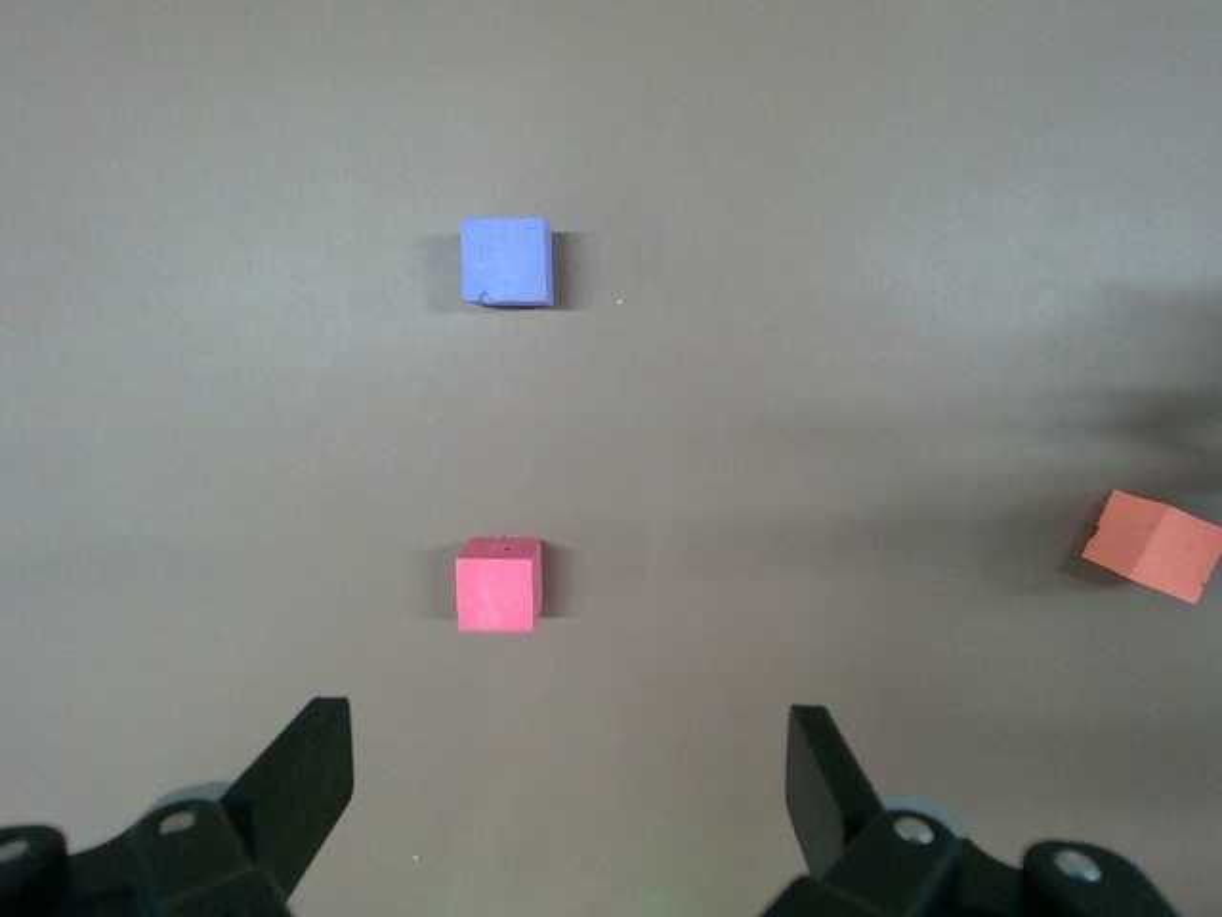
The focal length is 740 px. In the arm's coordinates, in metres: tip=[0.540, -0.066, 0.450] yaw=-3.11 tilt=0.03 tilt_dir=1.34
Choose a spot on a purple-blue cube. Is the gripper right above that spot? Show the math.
Purple-blue cube: at (508, 262)
Going straight down, the gripper lands at: (610, 475)
Error right in the picture ≈ -0.069 m
Error up in the picture ≈ 0.164 m
Picture right, in the arm's axes = (cos(yaw), sin(yaw)) = (cos(-3.11), sin(-3.11)) = (-1.000, -0.032)
Picture up, in the arm's axes = (-sin(yaw), cos(yaw)) = (0.032, -1.000)
Move = error right * picture right + error up * picture up = -0.069 * (-1.000, -0.032) + 0.164 * (0.032, -1.000) = (0.074, -0.162) m
Target = tip + move = (0.540, -0.066) + (0.074, -0.162) = (0.614, -0.228) m
Distance to move = sqrt(0.074^2 + (-0.162)^2) = 0.178 m
Lined up (within 0.02 m)? 0.178 >= 0.02, so no
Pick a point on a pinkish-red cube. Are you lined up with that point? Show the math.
Pinkish-red cube: at (499, 583)
Going straight down, the gripper lands at: (610, 475)
Error right in the picture ≈ -0.086 m
Error up in the picture ≈ -0.075 m
Picture right, in the arm's axes = (cos(yaw), sin(yaw)) = (cos(-3.11), sin(-3.11)) = (-1.000, -0.032)
Picture up, in the arm's axes = (-sin(yaw), cos(yaw)) = (0.032, -1.000)
Move = error right * picture right + error up * picture up = -0.086 * (-1.000, -0.032) + (-0.075) * (0.032, -1.000) = (0.084, 0.078) m
Target = tip + move = (0.540, -0.066) + (0.084, 0.078) = (0.624, 0.012) m
Distance to move = sqrt(0.084^2 + 0.078^2) = 0.115 m
Lined up (within 0.02 m)? 0.115 >= 0.02, so no
